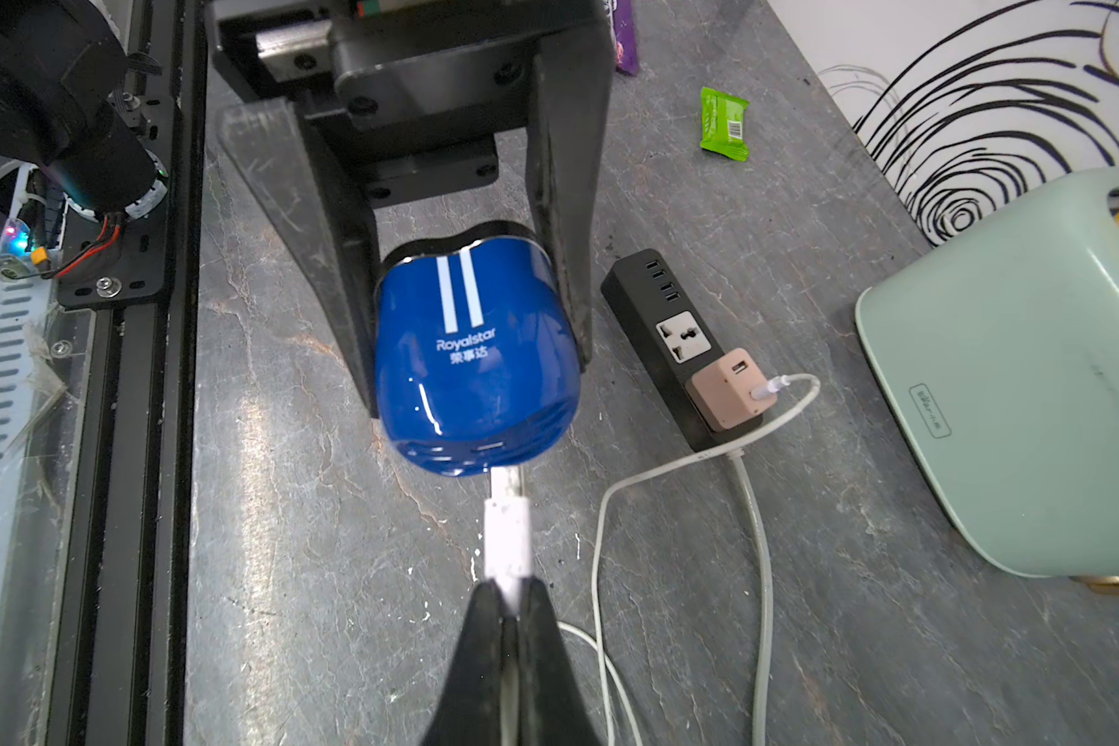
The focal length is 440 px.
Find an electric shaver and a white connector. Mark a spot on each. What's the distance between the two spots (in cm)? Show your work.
Electric shaver: pixel (470, 315), depth: about 10.8 cm
White connector: pixel (508, 541), depth: about 9.1 cm
Gap in the image plane: about 4.6 cm
Depth gap = 10.8 - 9.1 = 1.7 cm
Straight-line distance = sqrt(gap in the image plane^2 + depth gap^2) = sqrt(4.6^2 + 1.7^2) = 4.9 cm
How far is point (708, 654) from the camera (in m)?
0.29
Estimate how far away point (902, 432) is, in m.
0.37
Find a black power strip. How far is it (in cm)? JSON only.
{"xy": [660, 315], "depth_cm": 35.0}
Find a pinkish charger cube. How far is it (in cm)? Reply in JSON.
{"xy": [731, 388], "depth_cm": 28.3}
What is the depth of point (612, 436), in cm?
33.9
